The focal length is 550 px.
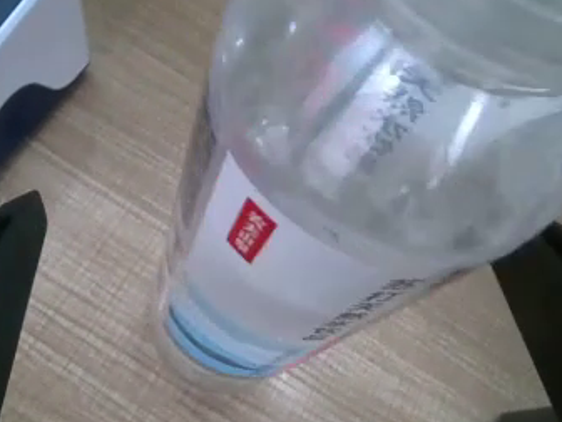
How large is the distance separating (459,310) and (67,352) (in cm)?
17.2

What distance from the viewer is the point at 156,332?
0.662 ft

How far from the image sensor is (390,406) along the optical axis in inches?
9.13

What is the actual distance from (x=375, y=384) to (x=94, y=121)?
16.7 centimetres

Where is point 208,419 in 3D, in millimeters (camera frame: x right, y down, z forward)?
(-28, 81, 206)

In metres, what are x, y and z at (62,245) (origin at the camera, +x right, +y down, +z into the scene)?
(-0.089, 0.014, 0.213)

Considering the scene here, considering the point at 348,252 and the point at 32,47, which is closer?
the point at 348,252

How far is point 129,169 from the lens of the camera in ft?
0.766

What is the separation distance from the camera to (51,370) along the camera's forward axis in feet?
0.638

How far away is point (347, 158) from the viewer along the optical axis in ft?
0.259

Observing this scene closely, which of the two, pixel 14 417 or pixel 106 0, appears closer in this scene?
pixel 14 417

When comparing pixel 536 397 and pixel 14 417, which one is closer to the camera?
pixel 14 417

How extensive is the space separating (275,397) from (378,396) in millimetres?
46

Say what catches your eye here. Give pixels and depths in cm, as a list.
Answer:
- bottle [350, 185]: 8.0 cm

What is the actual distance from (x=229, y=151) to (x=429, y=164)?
3.0cm

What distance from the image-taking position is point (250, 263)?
10.0 cm

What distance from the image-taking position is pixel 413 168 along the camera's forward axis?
0.256ft

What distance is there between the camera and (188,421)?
0.667 ft
